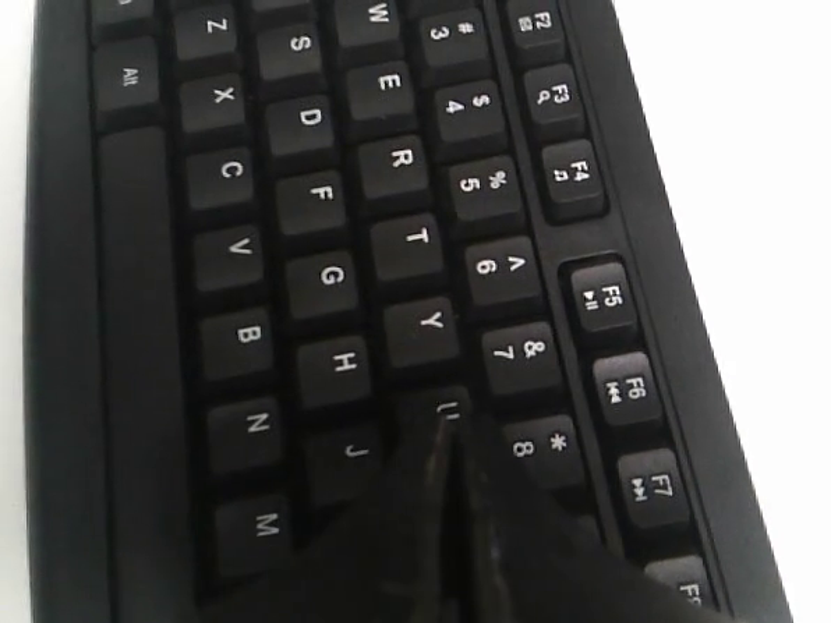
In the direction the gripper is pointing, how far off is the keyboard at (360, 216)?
Around 0.048 m
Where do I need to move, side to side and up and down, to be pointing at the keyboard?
0.020 m to the left, 0.039 m up
